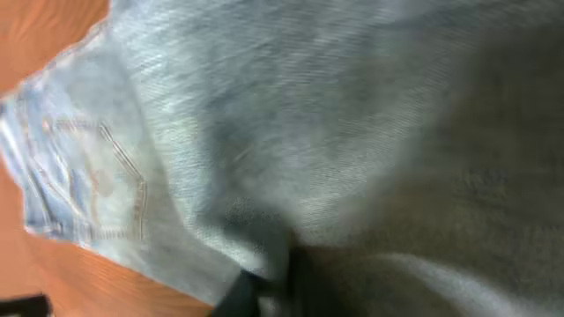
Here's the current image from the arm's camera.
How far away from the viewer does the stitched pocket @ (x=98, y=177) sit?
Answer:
By my estimate, the stitched pocket @ (x=98, y=177) is 28.3 centimetres from the camera.
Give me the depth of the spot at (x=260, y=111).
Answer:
The z-distance from the camera to the spot at (x=260, y=111) is 16.5 centimetres.
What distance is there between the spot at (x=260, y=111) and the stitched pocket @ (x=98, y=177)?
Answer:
The straight-line distance between the spot at (x=260, y=111) and the stitched pocket @ (x=98, y=177) is 21.1 centimetres.
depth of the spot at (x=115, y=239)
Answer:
The camera is separated from the spot at (x=115, y=239) by 29.6 centimetres.
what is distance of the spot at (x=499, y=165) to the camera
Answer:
The spot at (x=499, y=165) has a depth from the camera of 10.8 centimetres.
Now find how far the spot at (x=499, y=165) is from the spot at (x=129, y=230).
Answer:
The segment joining the spot at (x=129, y=230) and the spot at (x=499, y=165) has a length of 29.4 centimetres.
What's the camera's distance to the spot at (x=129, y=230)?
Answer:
The spot at (x=129, y=230) has a depth from the camera of 27.8 centimetres.
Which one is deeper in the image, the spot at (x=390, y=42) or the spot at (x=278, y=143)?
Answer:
Comparing the spot at (x=390, y=42) and the spot at (x=278, y=143), the more distant object is the spot at (x=278, y=143).
